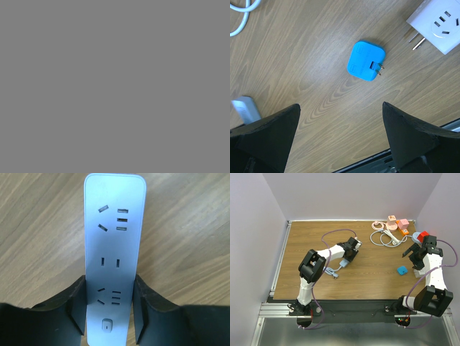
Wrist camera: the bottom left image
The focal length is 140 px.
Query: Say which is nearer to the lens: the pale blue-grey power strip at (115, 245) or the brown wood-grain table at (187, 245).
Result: pale blue-grey power strip
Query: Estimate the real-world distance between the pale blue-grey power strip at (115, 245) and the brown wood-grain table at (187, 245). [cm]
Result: 7.2
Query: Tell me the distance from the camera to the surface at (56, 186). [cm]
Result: 12.4
